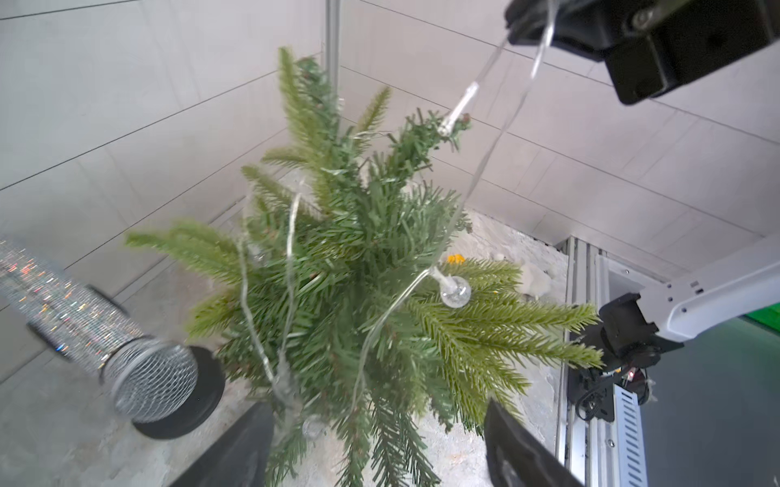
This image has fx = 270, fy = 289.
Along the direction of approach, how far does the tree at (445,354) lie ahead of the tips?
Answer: 0.08 meters along the approach axis.
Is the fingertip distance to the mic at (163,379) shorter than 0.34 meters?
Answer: yes
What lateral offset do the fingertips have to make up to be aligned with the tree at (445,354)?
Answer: Approximately 0.04 meters right.
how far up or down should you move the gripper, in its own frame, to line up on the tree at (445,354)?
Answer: Move 0.05 meters down.
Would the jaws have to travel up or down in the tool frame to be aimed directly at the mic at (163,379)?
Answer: Go down.
